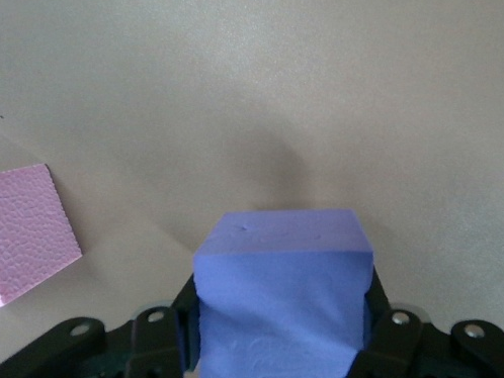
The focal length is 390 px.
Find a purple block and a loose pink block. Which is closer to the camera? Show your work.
Purple block: pixel (282, 289), depth ~ 13.3 cm
Loose pink block: pixel (19, 233), depth ~ 19.6 cm
Depths: 13.3 < 19.6
Closer to the camera: purple block
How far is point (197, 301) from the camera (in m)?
0.132
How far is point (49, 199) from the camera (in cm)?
22.3
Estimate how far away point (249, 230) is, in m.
0.156
